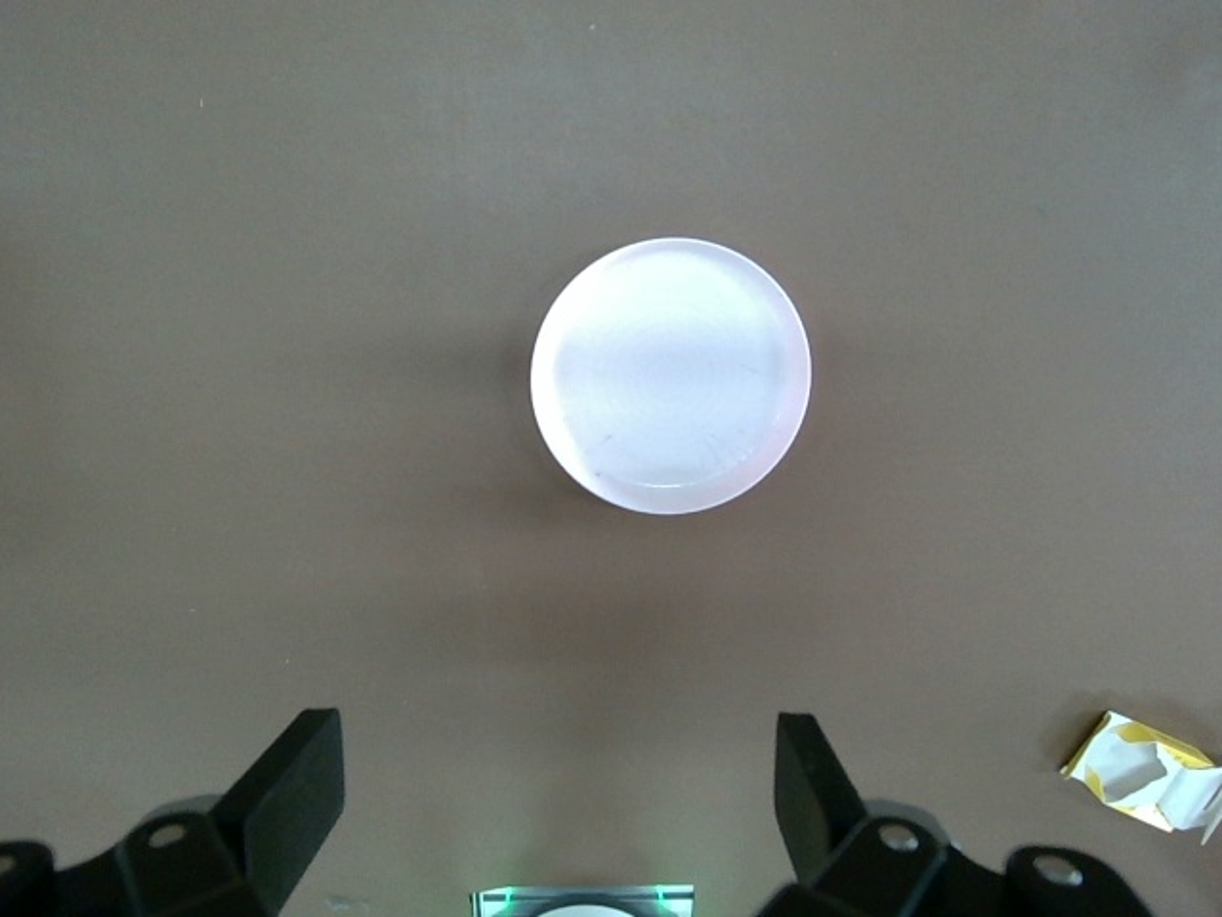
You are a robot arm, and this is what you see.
**Question:** To back away from the crumpled yellow wrapper seen at x=1140, y=765, should the gripper move toward the right or left side of the image?
**Answer:** Left

**Question:** Turning the picture 90 degrees clockwise into portrait, which half would hold the crumpled yellow wrapper seen at x=1140, y=765, the bottom or top?
**Answer:** Bottom

